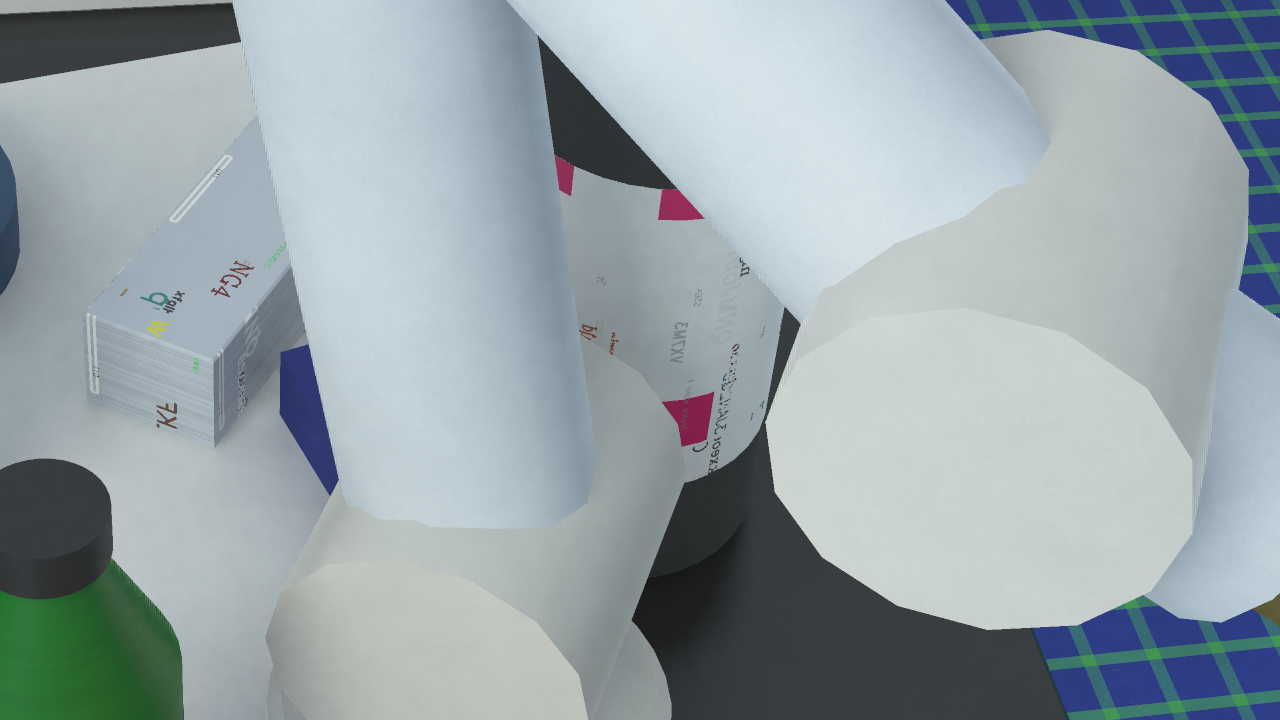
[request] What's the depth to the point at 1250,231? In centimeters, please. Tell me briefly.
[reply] Maybe 215.4 cm.
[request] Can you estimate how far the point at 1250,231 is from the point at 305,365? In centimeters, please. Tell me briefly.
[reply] About 141.6 cm, straight-line.
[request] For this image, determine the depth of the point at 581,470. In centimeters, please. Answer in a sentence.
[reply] The depth is 69.0 cm.
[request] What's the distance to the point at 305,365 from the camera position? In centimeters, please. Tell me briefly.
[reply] Roughly 86.3 cm from the viewpoint.
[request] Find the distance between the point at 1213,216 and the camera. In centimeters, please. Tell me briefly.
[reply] Maybe 56.7 cm.
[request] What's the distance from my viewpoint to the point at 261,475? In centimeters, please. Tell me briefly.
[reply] About 86.5 cm from the camera.
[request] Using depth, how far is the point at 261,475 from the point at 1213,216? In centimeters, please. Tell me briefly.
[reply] Roughly 38.4 cm.
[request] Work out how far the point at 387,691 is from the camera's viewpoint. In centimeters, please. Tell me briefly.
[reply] Estimated at 70.1 cm.
